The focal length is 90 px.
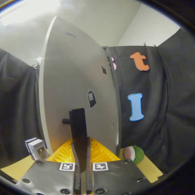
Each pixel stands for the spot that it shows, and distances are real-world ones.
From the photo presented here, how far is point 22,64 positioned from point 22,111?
62.8 cm

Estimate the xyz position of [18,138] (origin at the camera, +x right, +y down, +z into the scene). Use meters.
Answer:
(-0.776, 0.466, 0.563)

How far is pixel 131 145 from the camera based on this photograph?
828 millimetres

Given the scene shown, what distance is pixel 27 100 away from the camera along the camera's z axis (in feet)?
2.721

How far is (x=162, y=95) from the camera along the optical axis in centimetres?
78.2

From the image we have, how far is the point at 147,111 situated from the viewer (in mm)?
818

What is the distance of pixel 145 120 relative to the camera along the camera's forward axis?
819 millimetres

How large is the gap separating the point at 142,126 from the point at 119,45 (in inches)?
95.69

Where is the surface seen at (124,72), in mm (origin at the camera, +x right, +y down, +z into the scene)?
(284, -292, 896)

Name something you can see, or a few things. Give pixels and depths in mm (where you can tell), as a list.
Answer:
- ball [134,153]: 512 mm
- handle [78,128]
- cabinet door [76,89]

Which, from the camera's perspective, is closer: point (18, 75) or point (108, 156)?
point (108, 156)

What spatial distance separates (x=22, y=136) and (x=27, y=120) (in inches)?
8.33

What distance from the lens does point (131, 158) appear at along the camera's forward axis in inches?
19.43

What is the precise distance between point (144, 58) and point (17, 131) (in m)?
1.618

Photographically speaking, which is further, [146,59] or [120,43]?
[120,43]

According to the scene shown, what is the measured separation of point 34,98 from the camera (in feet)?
3.148

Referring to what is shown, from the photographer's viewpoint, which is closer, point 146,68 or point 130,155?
point 130,155

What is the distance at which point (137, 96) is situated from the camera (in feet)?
2.801
